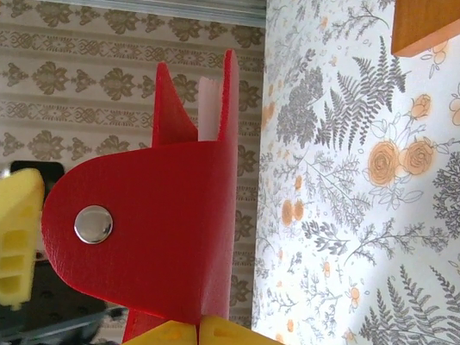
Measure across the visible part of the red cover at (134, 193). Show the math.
True size ≈ 5.2 cm
Edges: (51, 191), (234, 196)
Apparent size = √((234 − 51)² + (196 − 191)²) = 183 px
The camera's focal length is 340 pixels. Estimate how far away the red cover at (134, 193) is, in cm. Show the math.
Distance = focal length × true size / apparent size = 340 × 5.2 / 183 = 9.7 cm
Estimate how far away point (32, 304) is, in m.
0.189
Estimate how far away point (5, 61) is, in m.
0.674
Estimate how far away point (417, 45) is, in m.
0.251
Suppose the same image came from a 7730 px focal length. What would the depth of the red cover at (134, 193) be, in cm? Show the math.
Distance = focal length × true size / apparent size = 7730 × 5.2 / 183 = 219.7 cm
